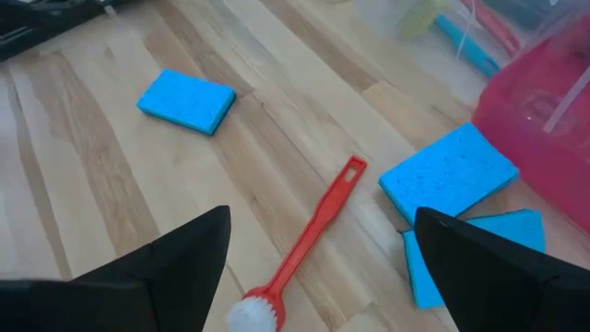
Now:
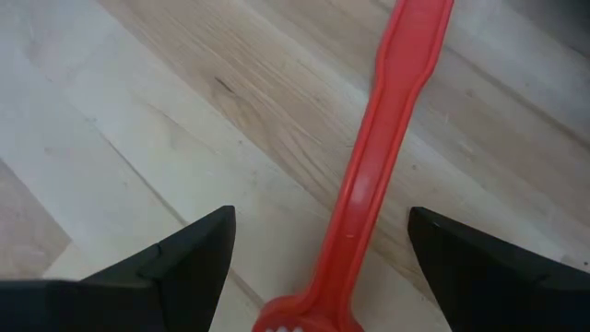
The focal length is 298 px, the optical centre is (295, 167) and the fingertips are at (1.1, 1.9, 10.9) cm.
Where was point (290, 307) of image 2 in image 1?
[258, 289]
